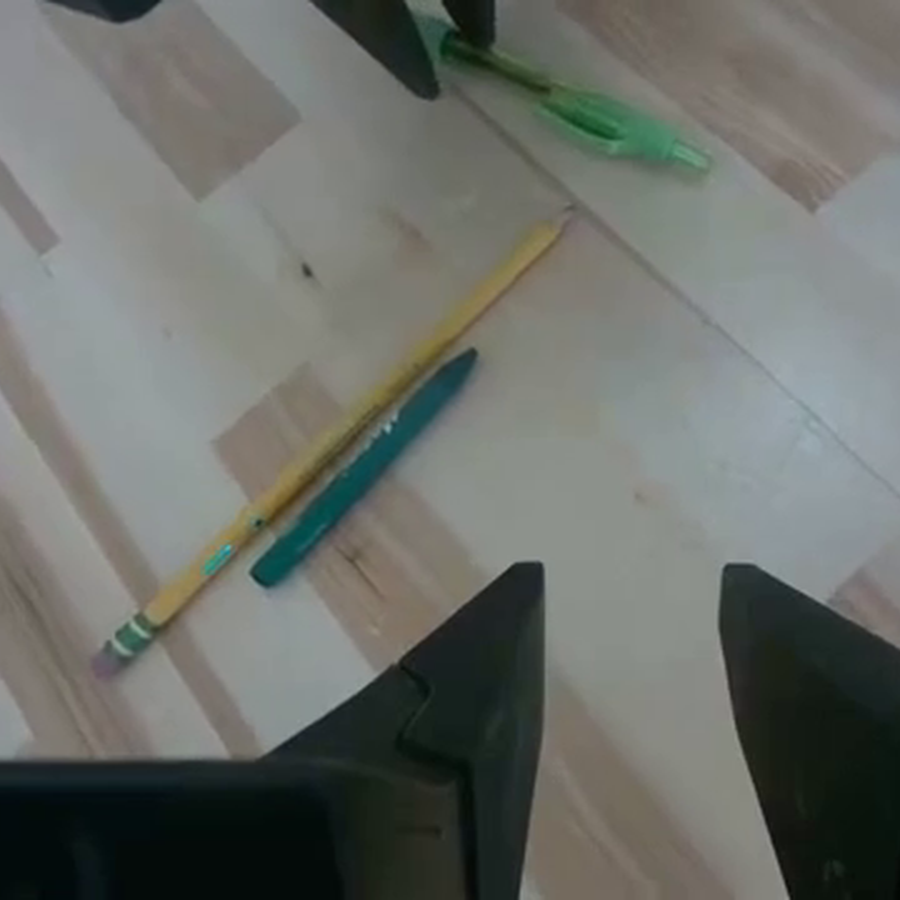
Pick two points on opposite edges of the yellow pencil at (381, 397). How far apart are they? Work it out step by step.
True size ≈ 19.1 cm
Endpoints: (99, 670), (568, 217)
Size in pixels = √((568 − 99)² + (670 − 217)²) = 652 px
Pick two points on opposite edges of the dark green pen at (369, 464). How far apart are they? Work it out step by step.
True size ≈ 9.0 cm
Endpoints: (258, 583), (475, 351)
Size in pixels = √((475 − 258)² + (583 − 351)²) = 318 px
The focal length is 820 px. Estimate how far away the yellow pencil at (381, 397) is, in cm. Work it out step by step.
Distance from the camera = focal length × true size / size in pixels = 820 × 19.1 / 652 = 24.0 cm
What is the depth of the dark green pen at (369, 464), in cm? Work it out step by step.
Distance from the camera = focal length × true size / size in pixels = 820 × 9.0 / 318 = 23.2 cm
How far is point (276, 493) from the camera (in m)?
0.237
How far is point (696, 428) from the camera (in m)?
0.224
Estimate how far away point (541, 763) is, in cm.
20.6
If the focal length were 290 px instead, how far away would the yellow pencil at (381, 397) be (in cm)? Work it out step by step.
Distance from the camera = focal length × true size / size in pixels = 290 × 19.1 / 652 = 8.5 cm
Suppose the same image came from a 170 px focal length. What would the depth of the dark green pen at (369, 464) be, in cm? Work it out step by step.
Distance from the camera = focal length × true size / size in pixels = 170 × 9.0 / 318 = 4.8 cm
